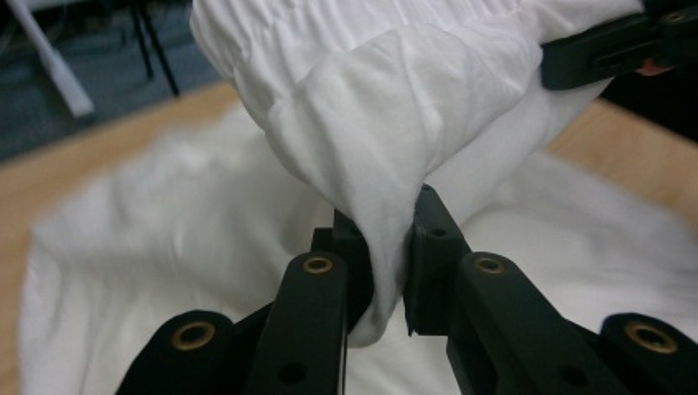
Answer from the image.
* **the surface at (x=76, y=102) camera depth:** 1335 mm.
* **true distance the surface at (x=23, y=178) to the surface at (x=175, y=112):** 142 mm.
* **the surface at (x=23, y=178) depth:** 312 mm.
